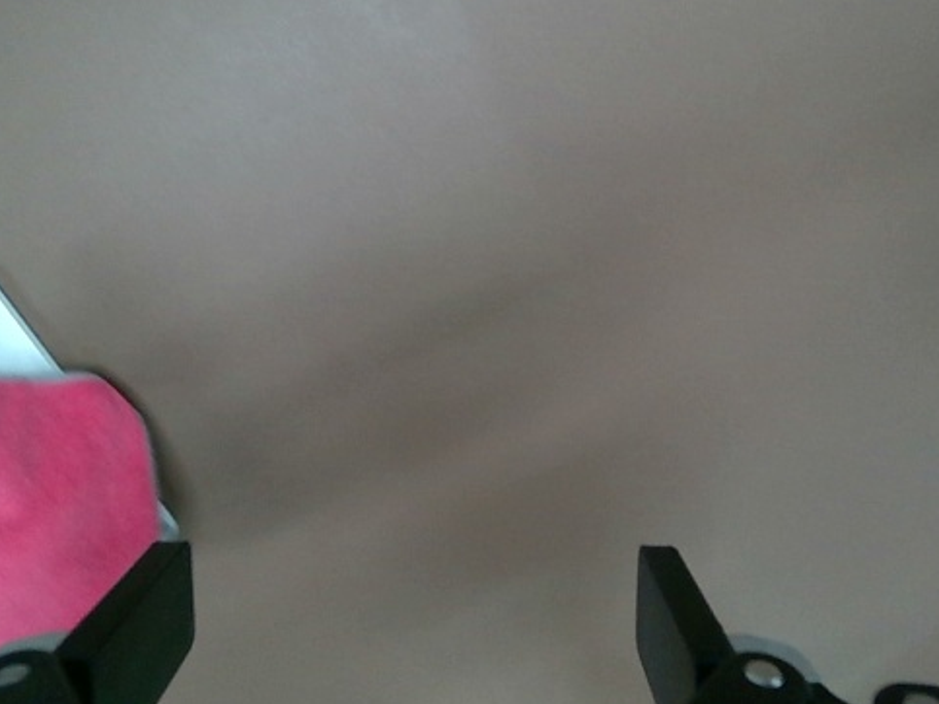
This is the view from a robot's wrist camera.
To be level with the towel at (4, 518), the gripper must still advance 27.0 cm.
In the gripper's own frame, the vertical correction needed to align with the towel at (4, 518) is 10.9 cm down.
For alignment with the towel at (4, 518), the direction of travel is left.
